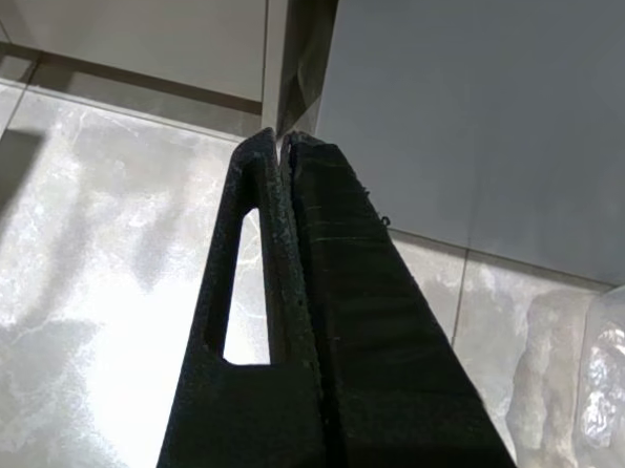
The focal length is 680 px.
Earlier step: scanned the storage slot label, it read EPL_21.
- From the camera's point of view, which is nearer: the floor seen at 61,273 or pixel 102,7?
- Pixel 102,7.
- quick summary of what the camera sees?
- A gripper points over a shiny tiled floor towards some flat upright panels, with a bit of clear plastic at the right edge.
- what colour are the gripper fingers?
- The gripper fingers are black.
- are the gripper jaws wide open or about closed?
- The jaws are about closed, with the tips nearly touching.
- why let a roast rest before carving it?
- Resting helps the meat hold on to its juices when it's cut.
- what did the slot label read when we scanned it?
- The slot label read EPL_21.
